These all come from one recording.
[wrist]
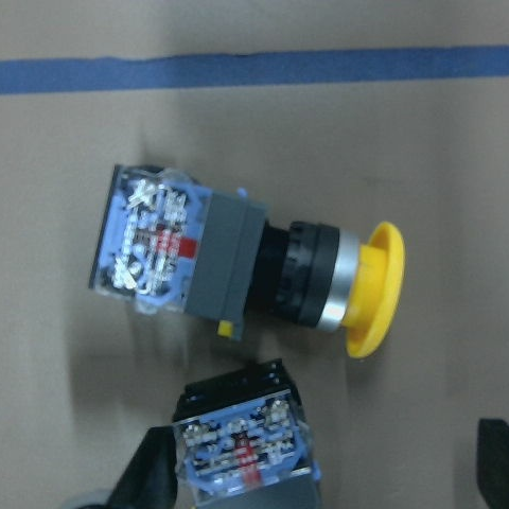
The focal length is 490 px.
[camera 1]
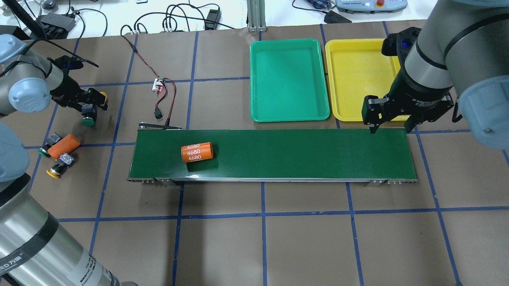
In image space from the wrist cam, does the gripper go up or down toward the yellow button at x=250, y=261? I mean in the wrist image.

up

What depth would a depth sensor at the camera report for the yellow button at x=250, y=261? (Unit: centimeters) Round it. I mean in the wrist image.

13

